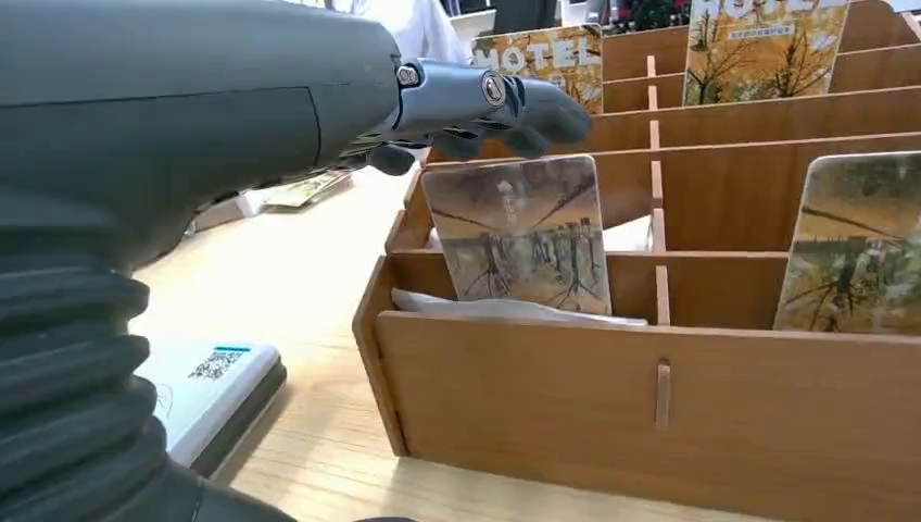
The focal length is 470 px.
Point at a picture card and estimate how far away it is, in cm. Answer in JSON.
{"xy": [515, 233], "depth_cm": 14.9}
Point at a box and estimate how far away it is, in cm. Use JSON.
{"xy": [652, 404], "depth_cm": 14.2}
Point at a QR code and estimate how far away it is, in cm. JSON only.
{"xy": [219, 362], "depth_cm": 22.5}
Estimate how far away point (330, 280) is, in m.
0.36
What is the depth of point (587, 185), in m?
0.13
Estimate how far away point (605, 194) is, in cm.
19.0
